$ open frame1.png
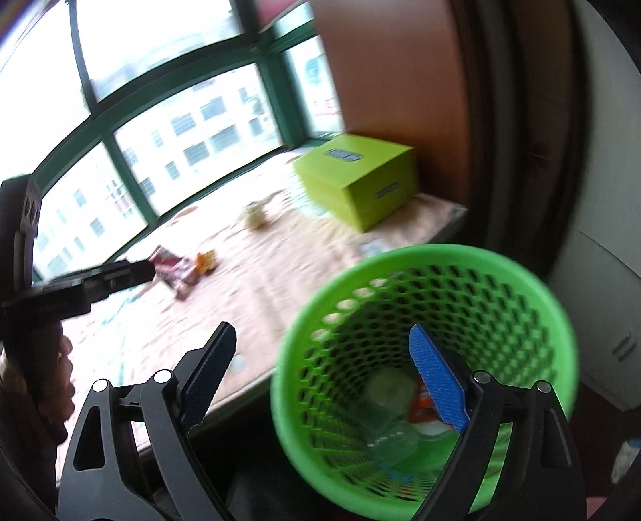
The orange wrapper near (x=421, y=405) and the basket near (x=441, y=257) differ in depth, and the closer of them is the basket.
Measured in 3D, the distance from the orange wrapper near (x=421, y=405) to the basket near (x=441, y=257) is 227 millimeters.
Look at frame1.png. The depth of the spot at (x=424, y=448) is 263 millimeters.
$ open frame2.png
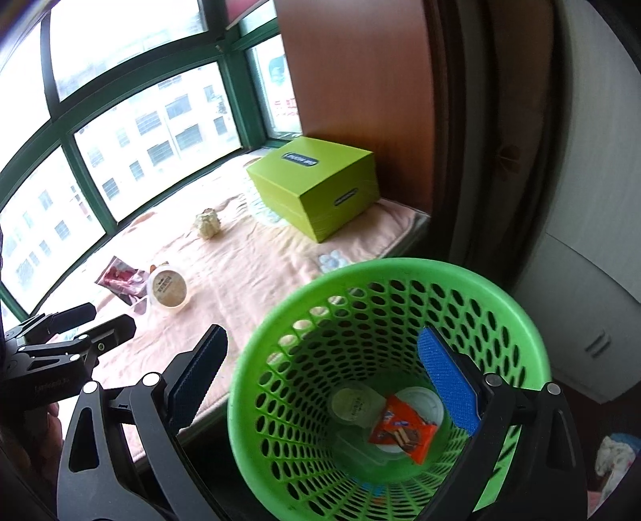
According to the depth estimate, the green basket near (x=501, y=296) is 186 millimeters from the camera.
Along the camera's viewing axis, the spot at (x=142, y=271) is 381 millimeters out.
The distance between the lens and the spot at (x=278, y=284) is 320 millimeters.
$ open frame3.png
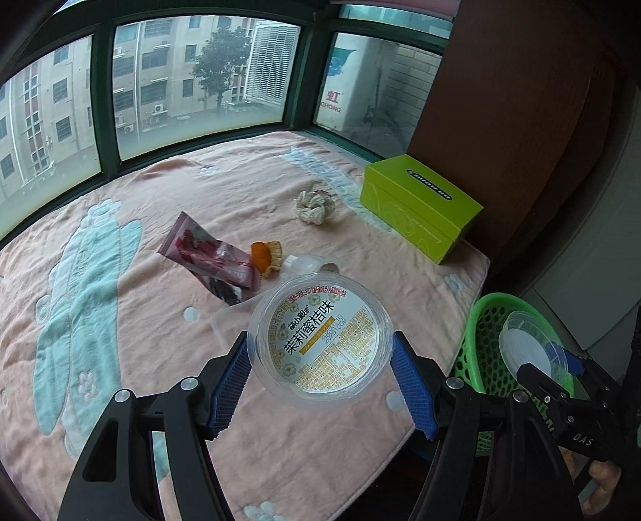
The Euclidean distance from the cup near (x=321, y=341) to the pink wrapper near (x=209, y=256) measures 212 millimeters.
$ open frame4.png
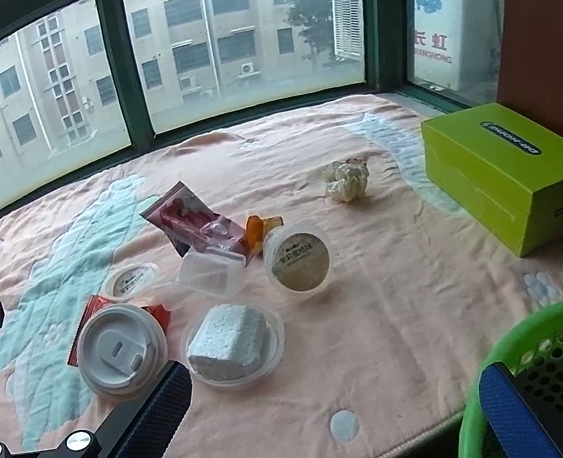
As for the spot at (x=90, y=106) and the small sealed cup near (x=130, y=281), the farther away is the spot at (x=90, y=106).
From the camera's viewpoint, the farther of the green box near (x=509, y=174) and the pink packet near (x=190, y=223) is the pink packet.
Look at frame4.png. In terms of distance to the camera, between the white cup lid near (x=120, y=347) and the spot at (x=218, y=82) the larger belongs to the spot at (x=218, y=82).
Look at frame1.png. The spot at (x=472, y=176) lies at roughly 318 millimeters from the camera.
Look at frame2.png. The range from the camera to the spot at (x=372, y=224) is 367 millimeters.
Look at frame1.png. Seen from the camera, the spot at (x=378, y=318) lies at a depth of 303 millimeters.
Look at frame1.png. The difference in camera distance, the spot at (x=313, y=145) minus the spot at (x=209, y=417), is 626 millimeters.
